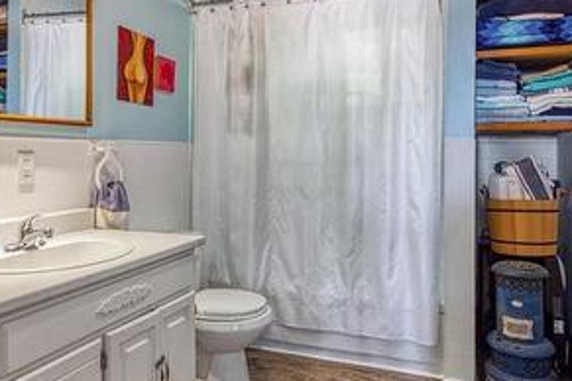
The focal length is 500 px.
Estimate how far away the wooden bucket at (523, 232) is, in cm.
235.5
